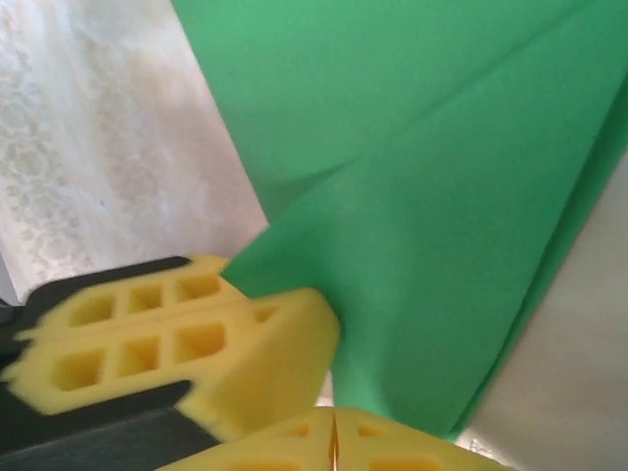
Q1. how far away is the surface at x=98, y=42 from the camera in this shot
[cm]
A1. 16.4

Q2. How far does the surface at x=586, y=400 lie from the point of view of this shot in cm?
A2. 6.9

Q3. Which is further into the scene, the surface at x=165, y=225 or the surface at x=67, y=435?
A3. surface at x=165, y=225

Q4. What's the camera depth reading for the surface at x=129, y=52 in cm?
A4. 14.9

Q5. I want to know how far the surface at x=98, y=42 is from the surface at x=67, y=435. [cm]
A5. 13.9

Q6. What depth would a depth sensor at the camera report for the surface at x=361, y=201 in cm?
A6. 9.1

